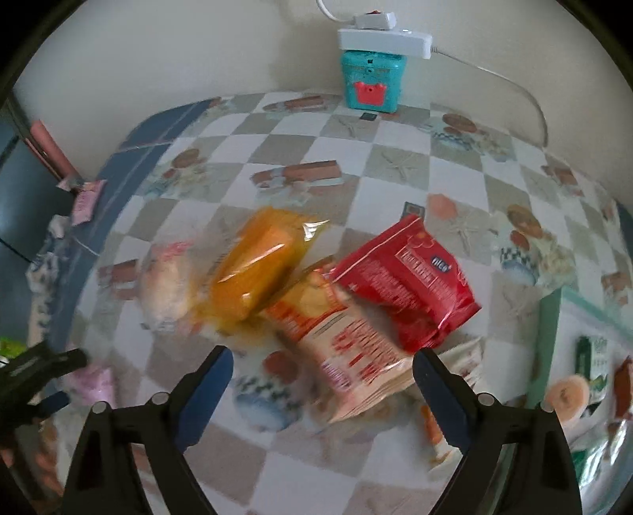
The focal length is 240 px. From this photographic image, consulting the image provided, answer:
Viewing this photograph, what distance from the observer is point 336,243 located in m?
0.194

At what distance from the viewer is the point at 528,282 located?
0.160 meters

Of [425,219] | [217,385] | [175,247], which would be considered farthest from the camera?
[425,219]

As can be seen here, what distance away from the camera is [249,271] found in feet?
0.484

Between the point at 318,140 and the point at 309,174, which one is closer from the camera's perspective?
the point at 309,174

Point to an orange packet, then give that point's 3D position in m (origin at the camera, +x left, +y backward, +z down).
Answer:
[253, 269], at (0.043, -0.149, -0.006)

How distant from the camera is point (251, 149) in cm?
25.8

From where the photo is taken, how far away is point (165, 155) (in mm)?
291

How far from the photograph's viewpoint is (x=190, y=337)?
0.578 feet

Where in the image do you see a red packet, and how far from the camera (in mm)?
(407, 277), 136 mm

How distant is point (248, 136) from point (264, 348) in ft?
0.873

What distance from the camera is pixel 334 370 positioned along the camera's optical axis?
12.0 cm

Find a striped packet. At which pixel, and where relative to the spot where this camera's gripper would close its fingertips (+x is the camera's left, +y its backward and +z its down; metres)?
(348, 348), offset (-0.013, 0.006, 0.000)

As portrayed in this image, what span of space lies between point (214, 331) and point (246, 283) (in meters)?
0.061

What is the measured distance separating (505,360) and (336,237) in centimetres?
17.1

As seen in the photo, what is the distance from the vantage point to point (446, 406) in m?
0.071

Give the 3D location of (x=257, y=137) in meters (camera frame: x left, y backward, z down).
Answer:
(0.082, -0.268, -0.183)

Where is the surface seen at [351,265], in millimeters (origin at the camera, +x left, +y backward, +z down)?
(-18, -148, -8)

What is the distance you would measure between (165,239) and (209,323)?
11.7cm

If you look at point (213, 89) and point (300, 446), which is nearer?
point (300, 446)
